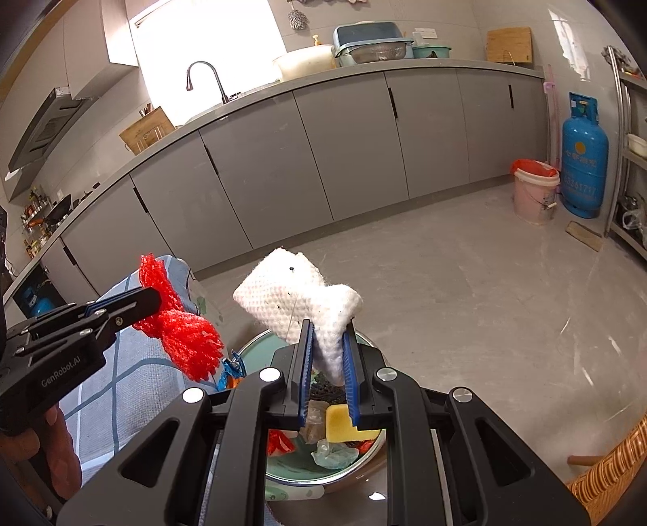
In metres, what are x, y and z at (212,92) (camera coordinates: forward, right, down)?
(1.128, -0.676, -1.052)

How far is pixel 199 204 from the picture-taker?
3.407 feet

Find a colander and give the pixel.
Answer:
(378, 51)

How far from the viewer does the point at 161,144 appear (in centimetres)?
83.0

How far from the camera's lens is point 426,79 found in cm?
83.3

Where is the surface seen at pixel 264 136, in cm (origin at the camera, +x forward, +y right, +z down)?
(92.2, -25.0, -53.9)

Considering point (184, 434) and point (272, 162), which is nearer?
point (184, 434)

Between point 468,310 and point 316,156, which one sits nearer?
point 468,310

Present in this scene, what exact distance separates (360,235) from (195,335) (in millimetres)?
1134

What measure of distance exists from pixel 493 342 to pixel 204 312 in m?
0.824

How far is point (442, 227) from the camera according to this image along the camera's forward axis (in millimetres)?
1074

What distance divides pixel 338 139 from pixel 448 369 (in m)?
0.959

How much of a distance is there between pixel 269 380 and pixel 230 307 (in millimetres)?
1081

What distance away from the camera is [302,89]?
2.720 feet

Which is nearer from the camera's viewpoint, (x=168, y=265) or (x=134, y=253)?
(x=168, y=265)

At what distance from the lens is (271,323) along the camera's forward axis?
14.2cm

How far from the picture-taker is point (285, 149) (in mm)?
973

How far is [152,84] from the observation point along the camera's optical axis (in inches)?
39.64
